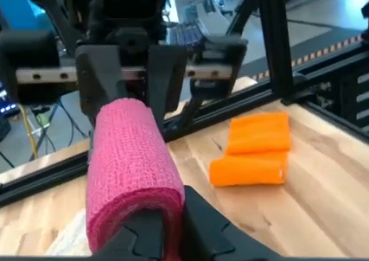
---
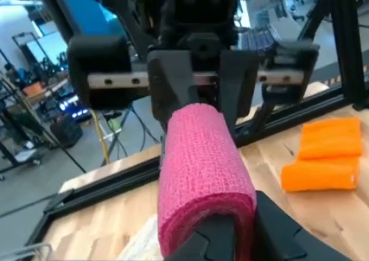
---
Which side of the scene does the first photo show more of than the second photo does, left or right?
right
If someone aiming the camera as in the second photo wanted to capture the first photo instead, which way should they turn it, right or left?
right
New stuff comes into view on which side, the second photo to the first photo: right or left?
right
